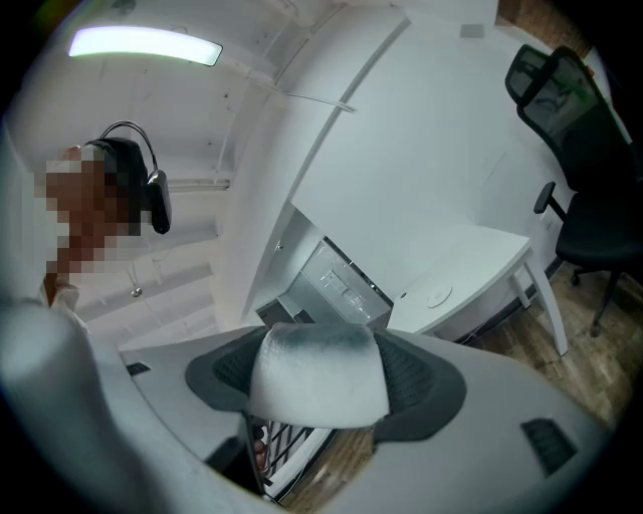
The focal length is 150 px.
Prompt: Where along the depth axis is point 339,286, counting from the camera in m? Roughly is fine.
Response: about 4.3 m

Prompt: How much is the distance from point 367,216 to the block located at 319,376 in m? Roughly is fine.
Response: about 1.3 m

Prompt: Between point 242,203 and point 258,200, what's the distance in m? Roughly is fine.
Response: about 0.4 m

